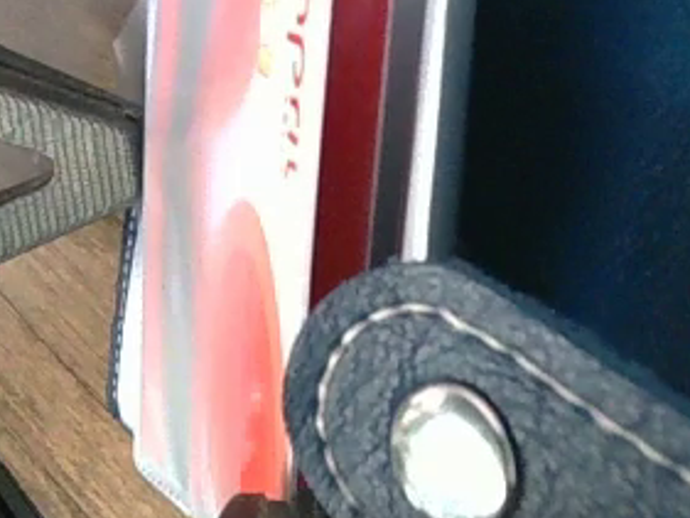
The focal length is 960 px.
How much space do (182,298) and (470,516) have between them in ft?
0.261

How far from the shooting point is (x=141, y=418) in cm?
16.3

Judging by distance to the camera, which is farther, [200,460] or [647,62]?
[200,460]

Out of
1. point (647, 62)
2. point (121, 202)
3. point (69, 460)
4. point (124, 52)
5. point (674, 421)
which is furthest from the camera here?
point (69, 460)

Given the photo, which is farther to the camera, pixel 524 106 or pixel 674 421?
pixel 524 106

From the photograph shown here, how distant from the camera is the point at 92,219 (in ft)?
0.543

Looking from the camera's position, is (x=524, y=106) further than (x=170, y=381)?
No

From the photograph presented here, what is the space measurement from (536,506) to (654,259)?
0.032m

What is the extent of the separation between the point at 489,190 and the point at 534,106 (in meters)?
0.011

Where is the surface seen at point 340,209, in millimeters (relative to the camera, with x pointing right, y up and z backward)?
(-1, 5, -103)

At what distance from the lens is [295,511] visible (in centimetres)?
8.9

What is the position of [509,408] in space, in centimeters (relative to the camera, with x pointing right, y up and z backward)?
(1.2, -1.1, -7.0)

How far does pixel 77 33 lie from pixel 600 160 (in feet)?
0.478

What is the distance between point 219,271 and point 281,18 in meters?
0.037

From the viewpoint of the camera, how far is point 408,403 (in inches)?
2.98

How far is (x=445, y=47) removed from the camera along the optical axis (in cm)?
9.2

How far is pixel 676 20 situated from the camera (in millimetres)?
89

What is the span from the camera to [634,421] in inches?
2.57

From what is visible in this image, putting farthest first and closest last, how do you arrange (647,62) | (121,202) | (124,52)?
(124,52) > (121,202) > (647,62)

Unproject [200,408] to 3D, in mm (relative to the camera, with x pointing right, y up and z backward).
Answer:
(-21, -21, -138)

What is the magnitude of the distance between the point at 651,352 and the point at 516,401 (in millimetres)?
26

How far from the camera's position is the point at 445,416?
0.073 m

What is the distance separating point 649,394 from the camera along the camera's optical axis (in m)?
0.065
